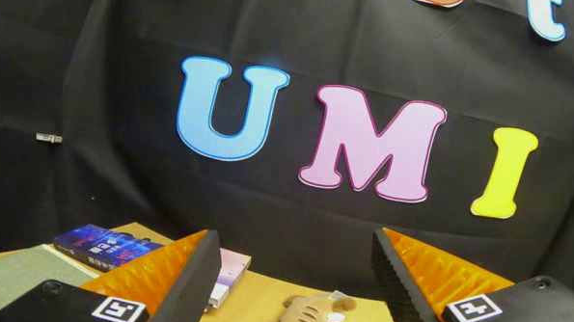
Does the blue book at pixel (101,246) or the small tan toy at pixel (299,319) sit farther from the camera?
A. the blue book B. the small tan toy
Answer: A
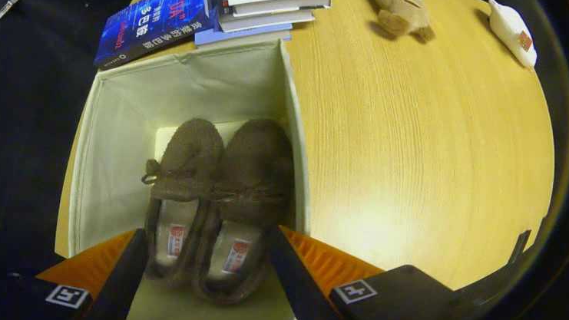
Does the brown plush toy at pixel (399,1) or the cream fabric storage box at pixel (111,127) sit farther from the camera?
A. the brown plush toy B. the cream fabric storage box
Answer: A
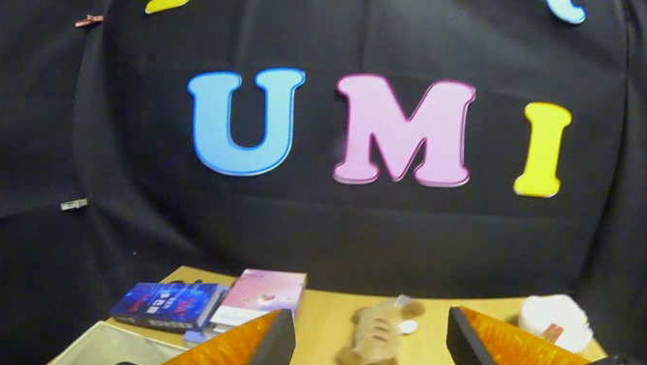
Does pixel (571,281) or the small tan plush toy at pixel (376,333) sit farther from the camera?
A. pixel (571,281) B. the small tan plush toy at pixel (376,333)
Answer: A
